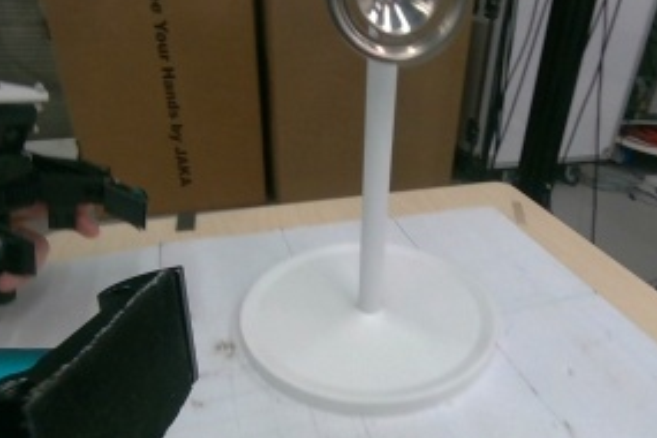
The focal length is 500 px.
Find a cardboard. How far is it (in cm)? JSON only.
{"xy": [153, 47], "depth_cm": 163.3}
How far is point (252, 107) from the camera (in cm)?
184.2
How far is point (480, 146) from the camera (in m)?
2.218
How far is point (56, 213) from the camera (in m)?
0.370
